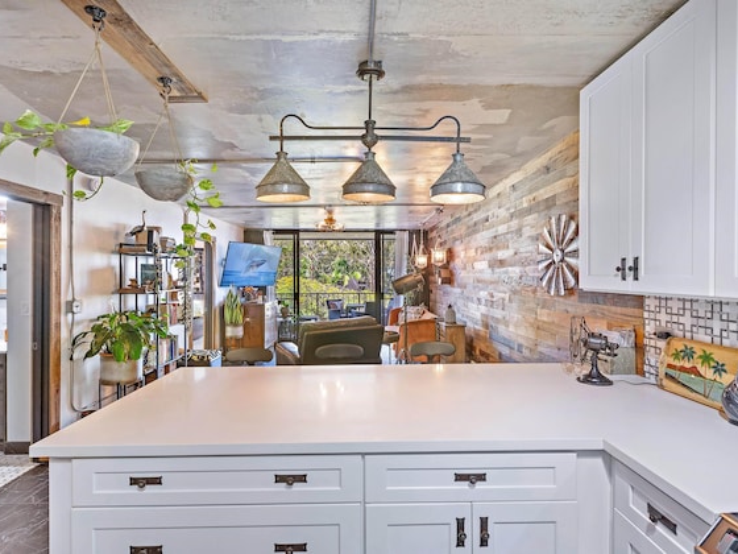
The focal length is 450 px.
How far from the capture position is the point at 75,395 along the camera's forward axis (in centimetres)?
379

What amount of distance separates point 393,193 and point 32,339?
3.30m

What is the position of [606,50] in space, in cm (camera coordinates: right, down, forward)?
(101, -96, 193)

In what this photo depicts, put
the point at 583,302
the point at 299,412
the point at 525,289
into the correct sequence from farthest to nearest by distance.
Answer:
the point at 525,289
the point at 583,302
the point at 299,412

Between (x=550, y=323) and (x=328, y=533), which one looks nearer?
(x=328, y=533)

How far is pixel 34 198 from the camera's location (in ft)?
10.9

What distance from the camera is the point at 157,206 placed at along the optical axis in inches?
210

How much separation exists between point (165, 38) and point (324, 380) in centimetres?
160

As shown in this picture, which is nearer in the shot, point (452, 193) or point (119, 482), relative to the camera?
point (119, 482)

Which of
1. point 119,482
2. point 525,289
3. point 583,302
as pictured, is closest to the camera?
point 119,482

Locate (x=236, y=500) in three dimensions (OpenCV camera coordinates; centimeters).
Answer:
(-41, 70, 141)

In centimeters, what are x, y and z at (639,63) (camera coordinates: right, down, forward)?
(103, -81, 173)

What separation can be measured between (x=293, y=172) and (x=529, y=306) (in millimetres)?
2462

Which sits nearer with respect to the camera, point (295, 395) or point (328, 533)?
point (328, 533)

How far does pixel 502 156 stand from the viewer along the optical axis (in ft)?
11.8

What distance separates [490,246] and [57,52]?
3889 mm

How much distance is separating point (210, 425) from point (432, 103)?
198 centimetres

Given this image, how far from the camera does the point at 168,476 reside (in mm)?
1401

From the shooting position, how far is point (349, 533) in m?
1.42

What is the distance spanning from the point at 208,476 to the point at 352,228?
7.65m

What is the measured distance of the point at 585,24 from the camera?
1747 millimetres

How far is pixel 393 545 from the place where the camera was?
4.69ft

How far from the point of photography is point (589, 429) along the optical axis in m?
1.50
